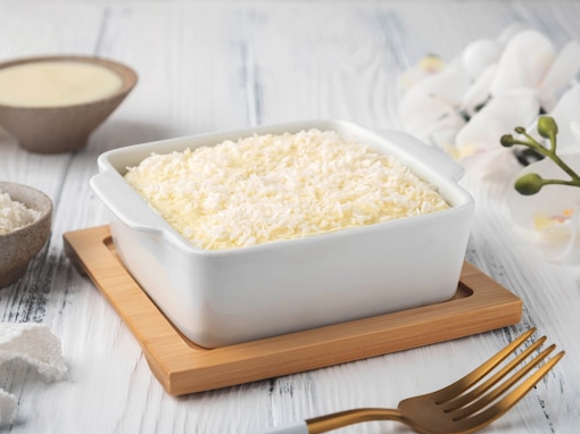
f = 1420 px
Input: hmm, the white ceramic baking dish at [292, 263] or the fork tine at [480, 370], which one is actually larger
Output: The white ceramic baking dish
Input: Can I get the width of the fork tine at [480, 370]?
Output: ~5mm
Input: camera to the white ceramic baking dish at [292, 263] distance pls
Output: ~609mm
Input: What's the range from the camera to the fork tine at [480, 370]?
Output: ~607mm
